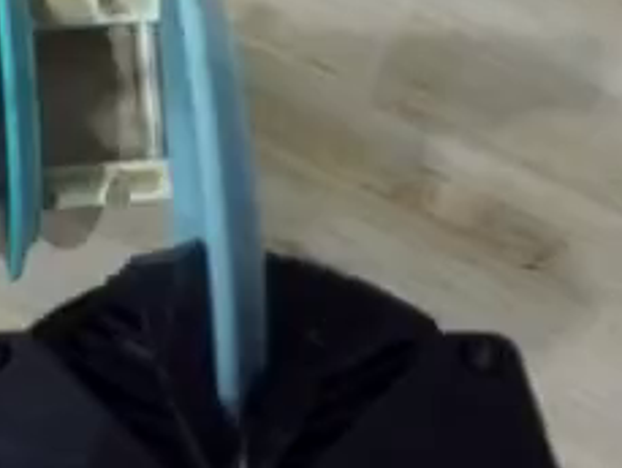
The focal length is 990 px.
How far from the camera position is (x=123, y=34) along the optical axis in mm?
381

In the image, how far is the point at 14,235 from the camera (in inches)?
11.15

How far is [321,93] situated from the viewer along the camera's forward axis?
40.2 cm

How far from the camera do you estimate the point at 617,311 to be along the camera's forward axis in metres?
0.442

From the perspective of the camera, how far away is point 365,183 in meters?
0.411

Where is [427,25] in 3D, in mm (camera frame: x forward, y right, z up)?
(406, 47, 85)

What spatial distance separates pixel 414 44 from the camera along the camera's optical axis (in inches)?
16.00

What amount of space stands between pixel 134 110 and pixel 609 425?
0.247 metres

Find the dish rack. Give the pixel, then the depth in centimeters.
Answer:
(74, 118), 38.3 centimeters

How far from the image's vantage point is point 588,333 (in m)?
0.440

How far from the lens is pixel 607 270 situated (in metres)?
0.438

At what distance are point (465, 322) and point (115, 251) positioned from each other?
0.493ft

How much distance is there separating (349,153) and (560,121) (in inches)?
3.59

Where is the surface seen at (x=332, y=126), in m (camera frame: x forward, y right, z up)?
(0.404, 0.008, 0.044)
